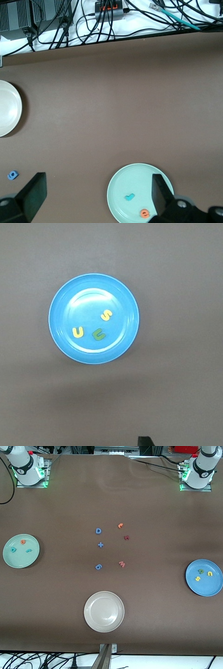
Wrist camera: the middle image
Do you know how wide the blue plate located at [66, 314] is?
19.8cm
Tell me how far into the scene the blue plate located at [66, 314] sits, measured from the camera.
55.2cm
